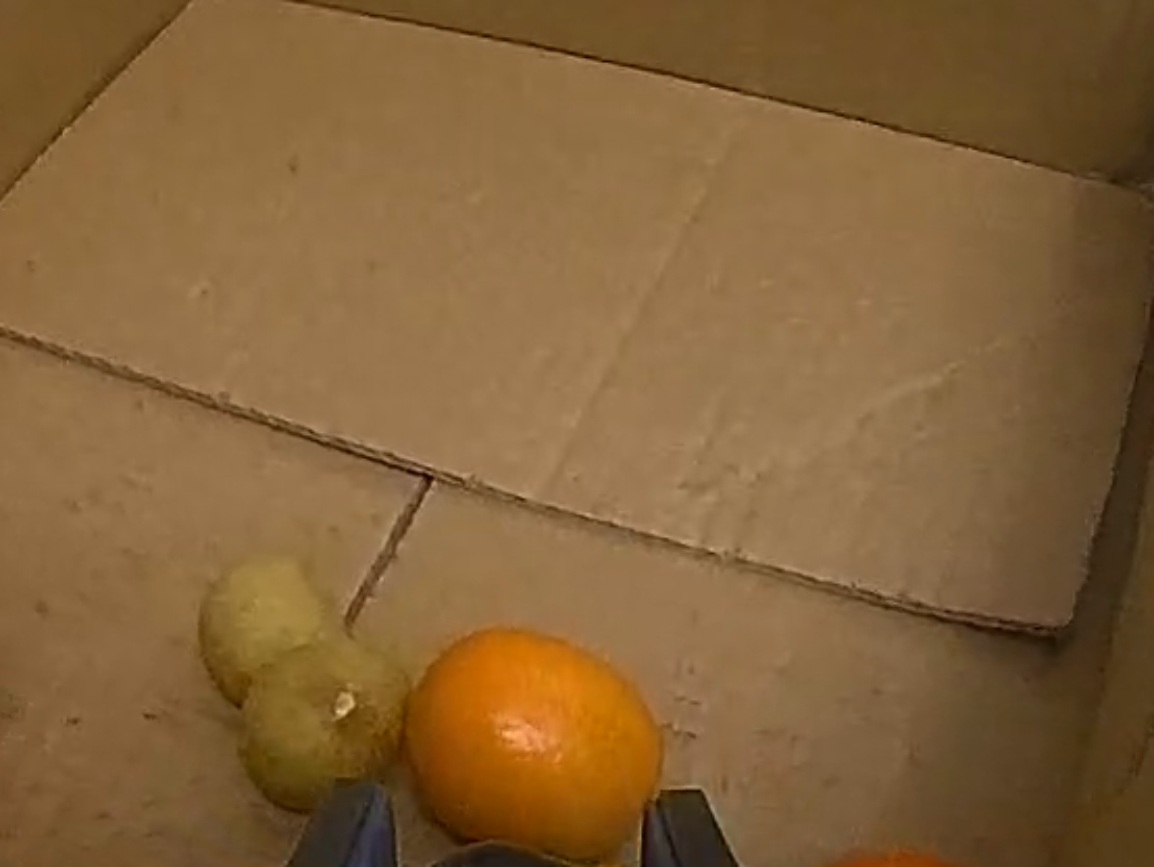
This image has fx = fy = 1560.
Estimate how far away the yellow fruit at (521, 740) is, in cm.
24.7
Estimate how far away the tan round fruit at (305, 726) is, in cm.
26.4
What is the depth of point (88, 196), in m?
0.366
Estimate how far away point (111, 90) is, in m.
0.391
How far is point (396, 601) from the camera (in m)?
0.292
